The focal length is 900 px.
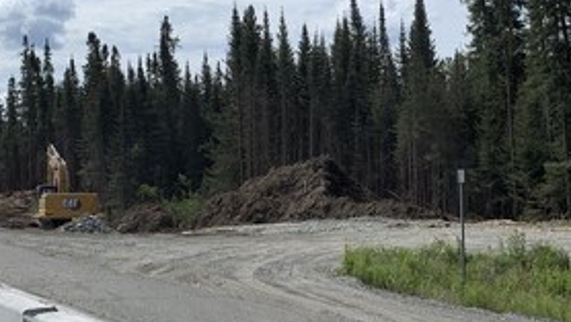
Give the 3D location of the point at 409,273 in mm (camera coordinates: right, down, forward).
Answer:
(2435, 2198, 17432)

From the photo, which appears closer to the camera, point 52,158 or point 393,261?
point 393,261

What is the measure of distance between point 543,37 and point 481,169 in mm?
14197

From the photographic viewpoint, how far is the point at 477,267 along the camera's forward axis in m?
18.9

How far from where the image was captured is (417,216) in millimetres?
39510

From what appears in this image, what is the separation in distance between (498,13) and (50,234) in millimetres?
44108

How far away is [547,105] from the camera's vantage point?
54.8 meters

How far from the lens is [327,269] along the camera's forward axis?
1999 centimetres

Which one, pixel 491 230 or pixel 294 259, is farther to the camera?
pixel 491 230

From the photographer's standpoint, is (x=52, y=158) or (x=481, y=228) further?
(x=52, y=158)

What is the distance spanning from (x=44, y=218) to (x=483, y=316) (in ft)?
119

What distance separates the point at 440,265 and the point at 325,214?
22954 millimetres

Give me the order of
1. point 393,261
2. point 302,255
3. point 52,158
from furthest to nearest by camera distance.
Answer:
point 52,158, point 302,255, point 393,261

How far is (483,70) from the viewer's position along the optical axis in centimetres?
6802

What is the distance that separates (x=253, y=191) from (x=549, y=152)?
781 inches

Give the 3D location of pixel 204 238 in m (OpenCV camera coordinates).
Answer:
(-2.65, 2.60, 30.85)

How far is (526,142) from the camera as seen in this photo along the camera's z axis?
58.0 meters

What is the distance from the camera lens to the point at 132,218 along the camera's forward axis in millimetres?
48312

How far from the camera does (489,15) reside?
7074cm

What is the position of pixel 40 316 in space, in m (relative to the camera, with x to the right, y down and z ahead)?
(-1.27, 0.81, 4.97)

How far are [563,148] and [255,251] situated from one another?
33423mm

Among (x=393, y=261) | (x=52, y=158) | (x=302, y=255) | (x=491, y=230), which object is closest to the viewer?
(x=393, y=261)

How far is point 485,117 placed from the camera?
6540cm
